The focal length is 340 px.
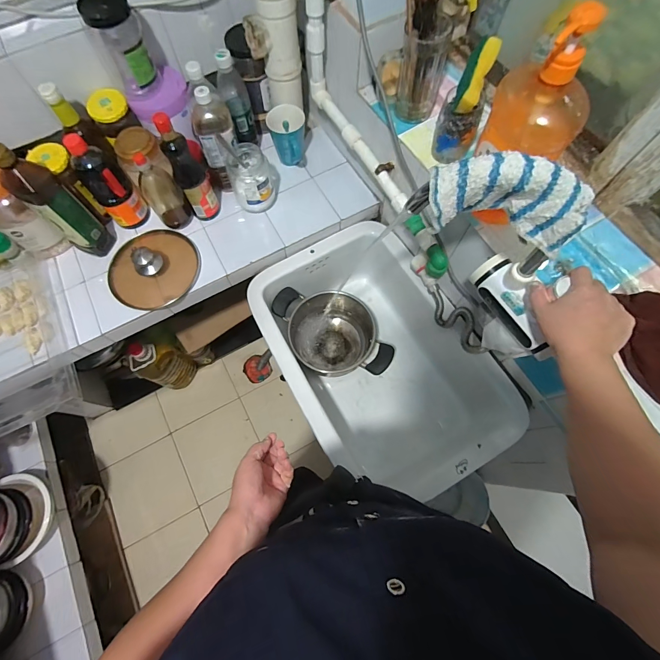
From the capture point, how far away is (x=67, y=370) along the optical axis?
0.66 metres

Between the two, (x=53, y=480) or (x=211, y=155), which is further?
(x=53, y=480)

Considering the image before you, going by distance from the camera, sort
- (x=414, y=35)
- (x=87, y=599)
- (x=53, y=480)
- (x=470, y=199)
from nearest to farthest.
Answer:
(x=470, y=199), (x=414, y=35), (x=87, y=599), (x=53, y=480)

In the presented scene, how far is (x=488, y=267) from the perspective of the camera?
544 millimetres

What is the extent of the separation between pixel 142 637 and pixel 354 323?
0.73 metres

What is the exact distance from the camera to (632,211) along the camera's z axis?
52.2cm

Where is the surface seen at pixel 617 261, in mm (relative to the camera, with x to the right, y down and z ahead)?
(427, -100, 527)

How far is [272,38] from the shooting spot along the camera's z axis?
2.276 feet

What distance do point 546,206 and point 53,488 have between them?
4.246 ft

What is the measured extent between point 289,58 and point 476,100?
1.462 feet

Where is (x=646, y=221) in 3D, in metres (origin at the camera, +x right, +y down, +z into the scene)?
(0.454, -0.154, 0.513)

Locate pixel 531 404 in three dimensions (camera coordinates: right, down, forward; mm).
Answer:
(399, 151, 685)

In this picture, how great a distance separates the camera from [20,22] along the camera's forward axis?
64.6 centimetres

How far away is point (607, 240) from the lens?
21.15 inches

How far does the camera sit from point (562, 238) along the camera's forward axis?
37.4 centimetres

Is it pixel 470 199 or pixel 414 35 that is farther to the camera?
pixel 414 35

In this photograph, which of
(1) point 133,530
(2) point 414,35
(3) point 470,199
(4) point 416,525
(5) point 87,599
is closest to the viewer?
(4) point 416,525

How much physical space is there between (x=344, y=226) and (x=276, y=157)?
0.27 meters

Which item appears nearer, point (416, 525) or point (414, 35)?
point (416, 525)

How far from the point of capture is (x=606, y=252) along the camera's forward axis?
53.3 cm

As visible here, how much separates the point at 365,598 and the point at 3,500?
3.359 ft

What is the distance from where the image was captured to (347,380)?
893 mm

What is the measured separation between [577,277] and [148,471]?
1427 millimetres
